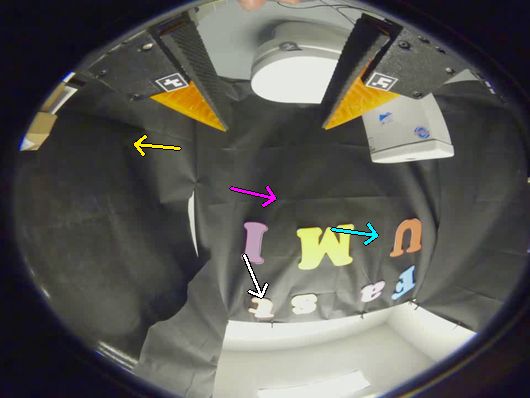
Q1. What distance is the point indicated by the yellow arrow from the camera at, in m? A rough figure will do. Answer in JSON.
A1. {"estimate_m": 0.52}

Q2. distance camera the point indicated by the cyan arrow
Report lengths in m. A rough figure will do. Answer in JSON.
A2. {"estimate_m": 1.10}

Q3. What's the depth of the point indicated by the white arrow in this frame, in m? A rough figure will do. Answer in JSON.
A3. {"estimate_m": 1.16}

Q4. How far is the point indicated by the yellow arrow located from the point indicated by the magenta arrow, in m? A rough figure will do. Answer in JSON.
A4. {"estimate_m": 0.91}

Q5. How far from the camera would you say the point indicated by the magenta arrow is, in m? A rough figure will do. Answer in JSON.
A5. {"estimate_m": 1.19}

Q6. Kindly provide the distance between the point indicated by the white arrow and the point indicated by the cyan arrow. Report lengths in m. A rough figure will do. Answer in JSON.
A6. {"estimate_m": 1.01}

